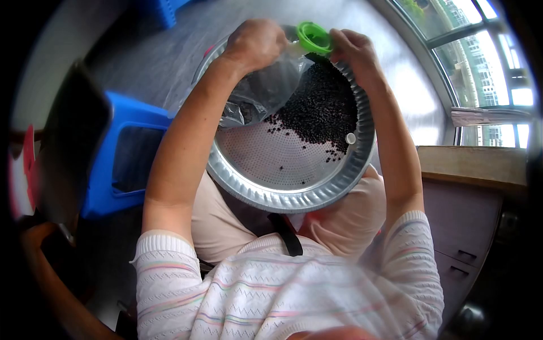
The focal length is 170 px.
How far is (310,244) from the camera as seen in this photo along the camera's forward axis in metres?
0.379

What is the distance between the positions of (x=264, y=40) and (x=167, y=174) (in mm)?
194

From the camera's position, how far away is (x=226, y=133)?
40.7 cm

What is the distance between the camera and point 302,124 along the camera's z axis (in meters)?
0.440

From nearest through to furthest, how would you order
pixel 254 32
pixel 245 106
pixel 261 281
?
1. pixel 254 32
2. pixel 261 281
3. pixel 245 106

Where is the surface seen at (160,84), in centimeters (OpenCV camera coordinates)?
(-51.5, -35.9, 60.5)

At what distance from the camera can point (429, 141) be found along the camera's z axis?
1.038m

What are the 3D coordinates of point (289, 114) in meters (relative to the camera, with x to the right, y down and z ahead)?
(0.039, -0.126, 0.433)

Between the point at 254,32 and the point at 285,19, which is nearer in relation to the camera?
the point at 254,32

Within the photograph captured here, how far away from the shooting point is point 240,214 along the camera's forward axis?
0.771 metres

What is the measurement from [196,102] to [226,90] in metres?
0.037

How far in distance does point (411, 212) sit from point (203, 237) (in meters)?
0.353

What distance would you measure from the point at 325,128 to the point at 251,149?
21.1 cm

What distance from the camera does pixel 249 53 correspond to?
0.166m

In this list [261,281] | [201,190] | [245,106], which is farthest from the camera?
[245,106]

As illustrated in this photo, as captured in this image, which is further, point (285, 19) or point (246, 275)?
point (285, 19)

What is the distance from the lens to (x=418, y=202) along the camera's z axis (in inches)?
8.54

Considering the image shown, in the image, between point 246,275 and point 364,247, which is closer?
point 246,275

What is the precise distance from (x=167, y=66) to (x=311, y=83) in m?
0.659

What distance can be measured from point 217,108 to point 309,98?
1.036 feet

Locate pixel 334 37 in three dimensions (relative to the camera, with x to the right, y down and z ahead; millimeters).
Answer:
(93, -194, 203)

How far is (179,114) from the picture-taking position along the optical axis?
18.2 cm

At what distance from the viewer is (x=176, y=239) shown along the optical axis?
15.5 centimetres
